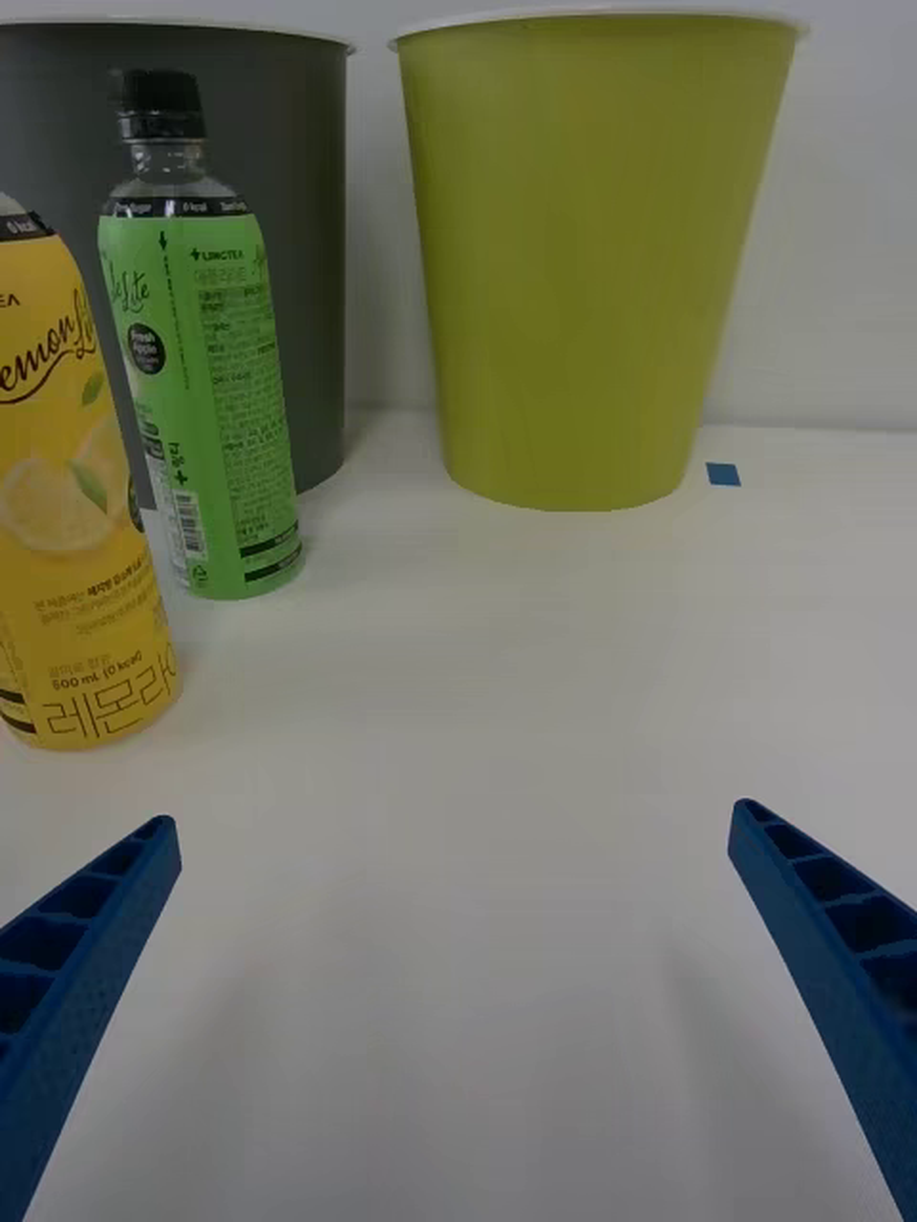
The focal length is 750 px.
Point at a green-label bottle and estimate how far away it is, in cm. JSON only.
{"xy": [199, 373], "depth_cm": 29.5}
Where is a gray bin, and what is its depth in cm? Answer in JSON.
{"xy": [287, 210], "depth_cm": 37.5}
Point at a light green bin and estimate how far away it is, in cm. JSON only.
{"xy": [585, 249], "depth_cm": 35.2}
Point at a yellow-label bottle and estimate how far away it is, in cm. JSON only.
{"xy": [71, 533], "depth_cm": 22.7}
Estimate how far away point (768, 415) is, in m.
0.56
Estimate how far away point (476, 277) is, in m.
0.38
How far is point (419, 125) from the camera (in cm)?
36.7
